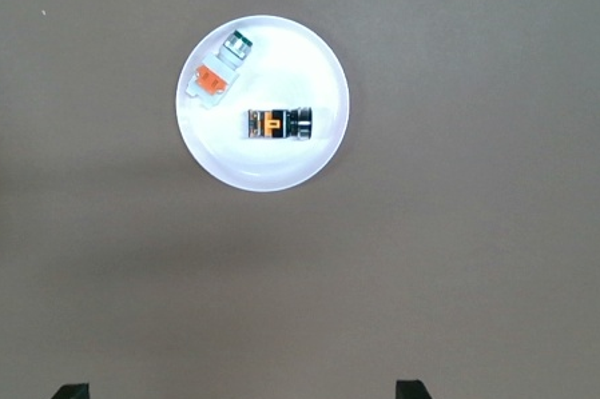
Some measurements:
**Question:** Determine the physical width of the white plate at (290, 71).
(A) 57 centimetres
(B) 18 centimetres
(C) 32 centimetres
(D) 100 centimetres
**Answer:** (B) 18 centimetres

